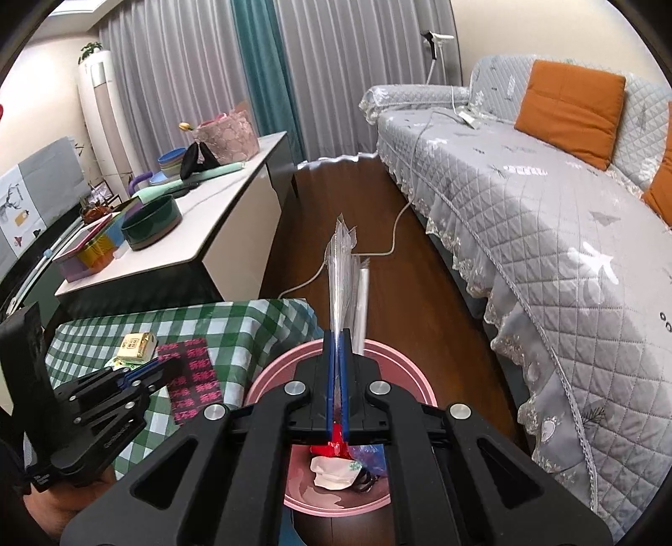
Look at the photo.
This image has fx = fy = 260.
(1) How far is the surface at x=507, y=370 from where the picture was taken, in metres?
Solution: 0.434 metres
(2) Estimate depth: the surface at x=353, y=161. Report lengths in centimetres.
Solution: 188.6 centimetres
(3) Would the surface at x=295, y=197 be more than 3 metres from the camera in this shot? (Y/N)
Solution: N
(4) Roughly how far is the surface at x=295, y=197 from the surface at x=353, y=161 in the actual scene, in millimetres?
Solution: 697 millimetres
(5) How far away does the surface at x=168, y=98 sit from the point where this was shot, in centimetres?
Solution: 144.6 centimetres
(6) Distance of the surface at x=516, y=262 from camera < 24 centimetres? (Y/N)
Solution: N
